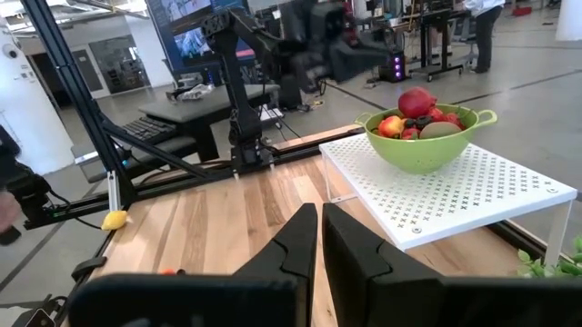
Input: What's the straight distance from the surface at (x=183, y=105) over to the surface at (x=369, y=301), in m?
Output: It's about 1.312 meters.
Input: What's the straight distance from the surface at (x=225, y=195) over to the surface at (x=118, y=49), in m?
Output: It's about 4.713 meters.
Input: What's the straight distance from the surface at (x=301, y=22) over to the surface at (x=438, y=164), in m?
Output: It's about 0.317 meters.
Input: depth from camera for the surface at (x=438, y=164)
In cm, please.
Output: The camera is 39.7 centimeters from the surface at (x=438, y=164).
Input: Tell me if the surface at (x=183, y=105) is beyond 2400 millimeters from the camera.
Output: No
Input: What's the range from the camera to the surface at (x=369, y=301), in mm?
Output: I'd say 61 millimeters.
